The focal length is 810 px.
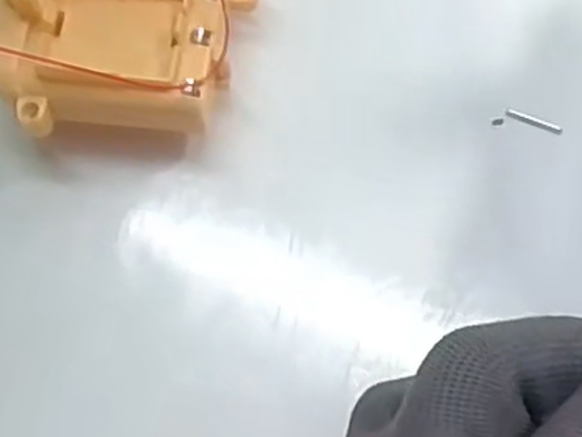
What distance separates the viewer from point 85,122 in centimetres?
24.8

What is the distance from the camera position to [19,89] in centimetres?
24.0

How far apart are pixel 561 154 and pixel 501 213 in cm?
2.7

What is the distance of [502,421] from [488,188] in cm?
12.7

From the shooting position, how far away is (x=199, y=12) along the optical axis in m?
0.246

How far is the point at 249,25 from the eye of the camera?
27.0cm

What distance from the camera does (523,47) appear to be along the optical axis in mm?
263

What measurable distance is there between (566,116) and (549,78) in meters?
0.015

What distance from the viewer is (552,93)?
255 mm

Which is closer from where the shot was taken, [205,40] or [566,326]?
[566,326]

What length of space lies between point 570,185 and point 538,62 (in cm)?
4.4

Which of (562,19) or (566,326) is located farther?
(562,19)

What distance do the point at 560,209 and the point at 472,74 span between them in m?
0.053

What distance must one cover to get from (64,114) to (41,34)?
0.024 metres

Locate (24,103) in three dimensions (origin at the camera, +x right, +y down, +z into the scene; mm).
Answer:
(-77, -33, 239)

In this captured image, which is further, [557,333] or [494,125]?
[494,125]

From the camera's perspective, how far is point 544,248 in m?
0.241

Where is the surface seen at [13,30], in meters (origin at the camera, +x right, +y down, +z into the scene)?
(-0.080, -0.055, 0.240)

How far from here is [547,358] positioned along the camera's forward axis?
0.135 metres

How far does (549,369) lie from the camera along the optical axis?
13.5 centimetres

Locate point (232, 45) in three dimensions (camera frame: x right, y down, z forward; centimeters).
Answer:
(-1.9, -5.6, 26.4)
